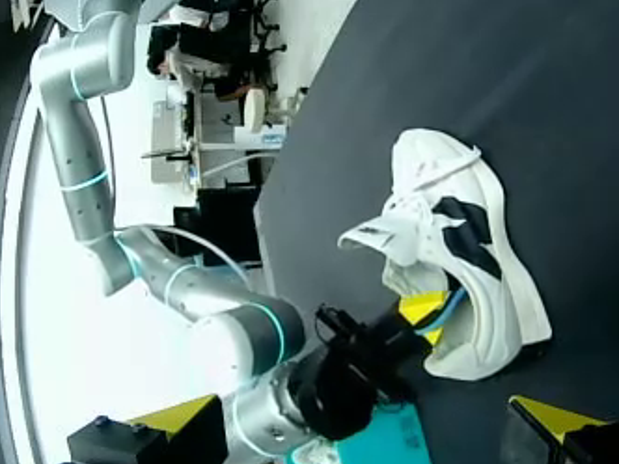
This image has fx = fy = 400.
How much more depth does the spot at [237, 151] have than the spot at [450, 166]? Reply in plain English.
by 124.5 in

From where the camera stands, is the spot at [508, 168] or the spot at [385, 451] closer? Reply in plain English.
Looks like the spot at [508, 168].

is the spot at [396, 109] more distant from the lens than the spot at [148, 349]
True or false?
False.

I want to know how far the spot at [508, 168] is from the spot at [385, 451]. Reply in plain English.
Estimated: 16.1 in.

camera to the spot at [254, 54] distance pls
Reply in plain English.
The camera is 141.1 in from the spot at [254, 54].

Measure how far the spot at [254, 54] and the spot at [450, 166] are from each other. Reply in plain English.
About 145.2 in, straight-line.

How far is the spot at [237, 151] from the spot at [396, 109]? Reply in plain English.
I get 124.1 in.

